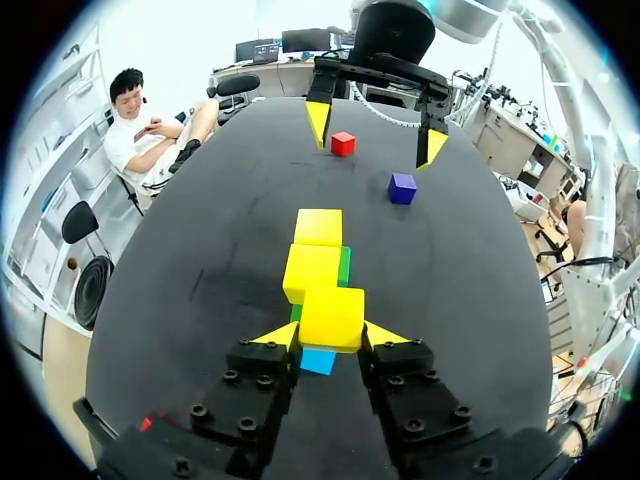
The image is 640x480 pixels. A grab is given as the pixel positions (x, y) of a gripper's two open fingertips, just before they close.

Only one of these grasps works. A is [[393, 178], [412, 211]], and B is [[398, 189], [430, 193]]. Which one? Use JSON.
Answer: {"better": "A", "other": "finger_hits_object"}

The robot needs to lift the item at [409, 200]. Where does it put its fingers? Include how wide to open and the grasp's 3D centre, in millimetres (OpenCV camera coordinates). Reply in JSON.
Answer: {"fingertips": [[382, 191], [416, 195]], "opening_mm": 52, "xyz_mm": [100, -73, 283]}

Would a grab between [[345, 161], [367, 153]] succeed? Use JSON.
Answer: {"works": false, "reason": "misses"}

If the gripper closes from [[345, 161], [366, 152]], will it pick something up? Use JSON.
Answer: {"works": false, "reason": "misses"}

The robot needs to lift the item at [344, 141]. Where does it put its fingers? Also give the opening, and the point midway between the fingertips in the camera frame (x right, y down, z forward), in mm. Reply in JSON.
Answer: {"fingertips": [[326, 141], [355, 157]], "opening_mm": 72, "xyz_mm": [18, -168, 344]}

